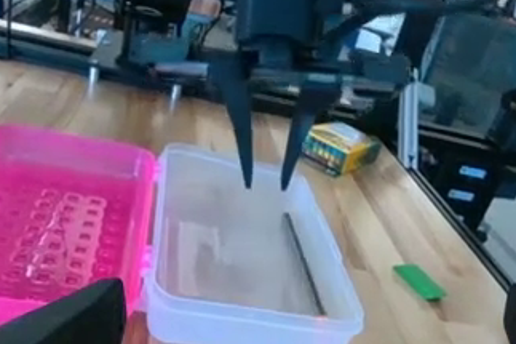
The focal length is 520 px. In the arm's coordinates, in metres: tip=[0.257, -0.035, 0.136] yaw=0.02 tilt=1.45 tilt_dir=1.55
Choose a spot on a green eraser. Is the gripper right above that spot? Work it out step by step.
Green eraser: pixel (424, 285)
Spot straight below the gripper: below the picture
Offset right in the picture ≈ 0.157 m
Offset up in the picture ≈ 0.277 m
Picture right, in the arm's axes = (cos(yaw), sin(yaw)) = (cos(0.02), sin(0.02)) = (1.000, 0.020)
Picture up, in the arm's axes = (-sin(yaw), cos(yaw)) = (-0.020, 1.000)
Move = offset right * picture right + offset up * picture up = 0.157 * (1.000, 0.020) + 0.277 * (-0.020, 1.000) = (0.151, 0.280) m
New position = tip + move = (0.257, -0.035) + (0.151, 0.280) = (0.408, 0.245) m
Distance to move = sqrt(0.151^2 + 0.280^2) = 0.318 m
Lined up (within 0.02 m)? 0.318 >= 0.02, so no
